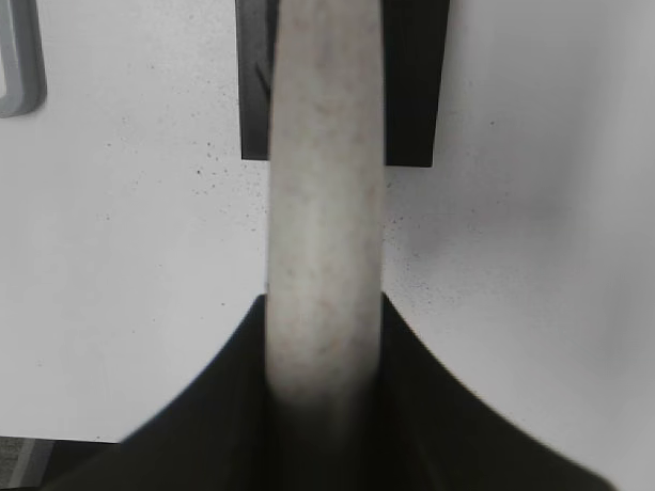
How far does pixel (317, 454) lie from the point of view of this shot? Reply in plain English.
I'd say 3.3 inches.
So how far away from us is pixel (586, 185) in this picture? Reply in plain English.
Roughly 8.6 inches from the viewpoint.
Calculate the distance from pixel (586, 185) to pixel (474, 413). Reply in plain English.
Estimated: 6.8 inches.
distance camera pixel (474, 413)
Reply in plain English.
It's 2.9 inches away.
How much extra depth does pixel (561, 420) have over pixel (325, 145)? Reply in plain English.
About 7.5 inches.
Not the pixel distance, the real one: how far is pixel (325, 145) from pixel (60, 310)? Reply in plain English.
Around 8.7 inches, point to point.
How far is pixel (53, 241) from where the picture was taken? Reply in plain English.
It's about 9.4 inches away.
